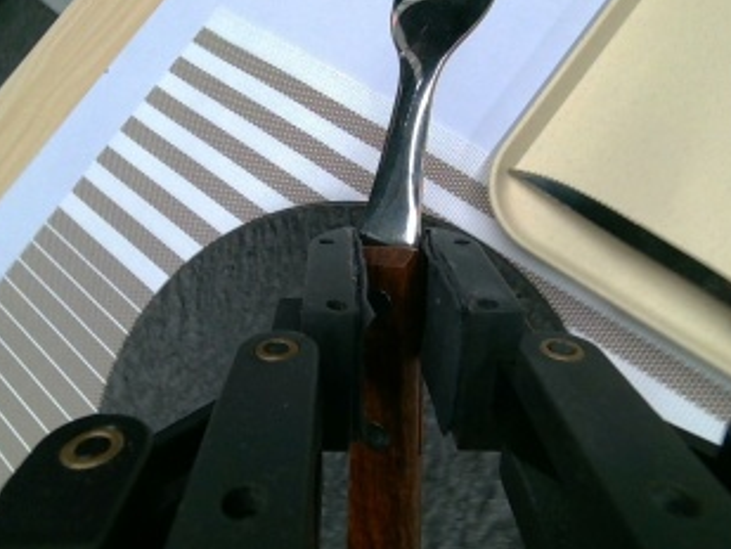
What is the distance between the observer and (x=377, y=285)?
100 millimetres

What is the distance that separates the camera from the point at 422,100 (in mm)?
105

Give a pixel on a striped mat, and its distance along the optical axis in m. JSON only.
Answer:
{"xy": [91, 225], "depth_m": 0.280}

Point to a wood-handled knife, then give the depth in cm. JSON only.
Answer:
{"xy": [682, 278], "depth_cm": 20.1}

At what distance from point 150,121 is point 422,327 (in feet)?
0.819

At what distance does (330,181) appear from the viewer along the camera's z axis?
253 mm

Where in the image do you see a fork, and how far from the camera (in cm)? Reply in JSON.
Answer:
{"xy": [403, 166], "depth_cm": 10.5}

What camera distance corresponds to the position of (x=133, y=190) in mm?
279

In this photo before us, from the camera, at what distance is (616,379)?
0.068m

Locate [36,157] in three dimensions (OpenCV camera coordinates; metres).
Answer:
(-0.198, -0.071, 0.303)

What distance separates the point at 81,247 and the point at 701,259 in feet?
0.978

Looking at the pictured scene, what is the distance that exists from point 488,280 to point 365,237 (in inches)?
1.20

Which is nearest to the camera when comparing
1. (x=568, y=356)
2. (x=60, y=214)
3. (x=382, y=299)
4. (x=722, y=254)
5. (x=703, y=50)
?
(x=568, y=356)

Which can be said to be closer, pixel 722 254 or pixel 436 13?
pixel 436 13

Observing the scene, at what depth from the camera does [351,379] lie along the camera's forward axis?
8.1 cm

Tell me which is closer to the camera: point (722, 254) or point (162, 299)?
point (722, 254)

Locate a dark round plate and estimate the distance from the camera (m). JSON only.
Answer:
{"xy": [209, 318], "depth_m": 0.231}

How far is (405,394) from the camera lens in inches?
3.93

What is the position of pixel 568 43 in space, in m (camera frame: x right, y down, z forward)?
(0.097, -0.110, 0.244)

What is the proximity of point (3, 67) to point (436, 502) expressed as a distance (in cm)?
153.9

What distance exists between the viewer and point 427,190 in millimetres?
241
